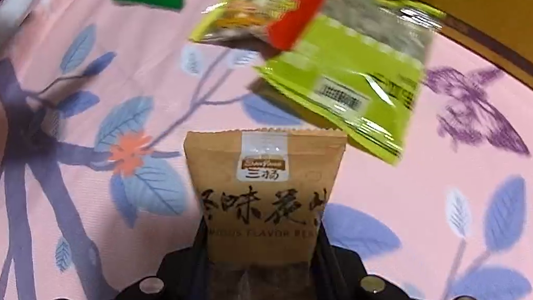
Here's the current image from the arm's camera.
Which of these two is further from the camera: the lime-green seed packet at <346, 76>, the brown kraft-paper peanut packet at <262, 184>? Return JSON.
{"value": "lime-green seed packet"}
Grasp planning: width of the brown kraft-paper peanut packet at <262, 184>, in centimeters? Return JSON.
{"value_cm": 3.9}
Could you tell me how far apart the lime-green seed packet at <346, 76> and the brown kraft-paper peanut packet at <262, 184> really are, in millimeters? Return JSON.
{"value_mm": 83}
